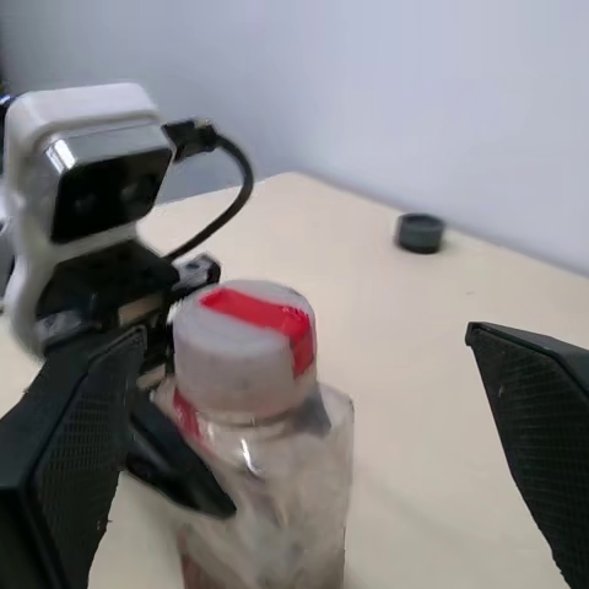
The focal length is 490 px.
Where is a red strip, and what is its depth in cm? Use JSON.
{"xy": [285, 319], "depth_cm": 13.0}
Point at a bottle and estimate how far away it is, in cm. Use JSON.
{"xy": [244, 398], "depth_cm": 12.6}
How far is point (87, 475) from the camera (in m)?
0.072
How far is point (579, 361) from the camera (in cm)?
7.4
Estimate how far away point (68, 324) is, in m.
0.175
